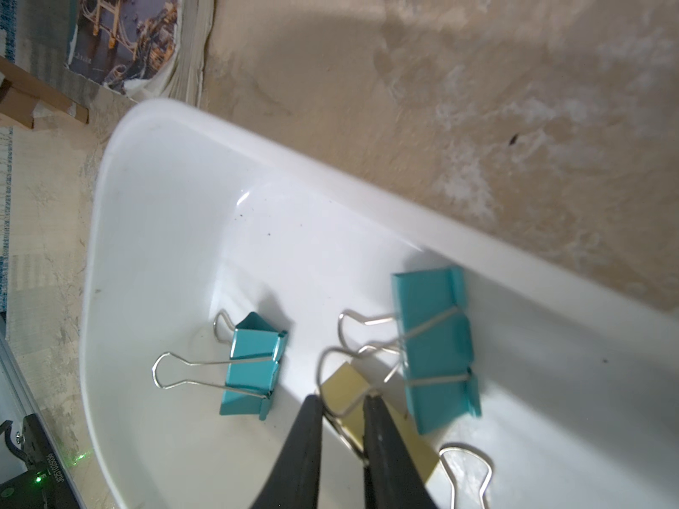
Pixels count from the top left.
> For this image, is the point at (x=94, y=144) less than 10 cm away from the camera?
no
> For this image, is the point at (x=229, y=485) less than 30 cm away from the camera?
yes
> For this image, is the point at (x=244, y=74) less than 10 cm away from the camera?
no
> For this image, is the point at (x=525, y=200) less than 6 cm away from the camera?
no
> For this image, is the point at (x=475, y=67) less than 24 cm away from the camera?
yes
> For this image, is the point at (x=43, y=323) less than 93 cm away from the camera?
yes
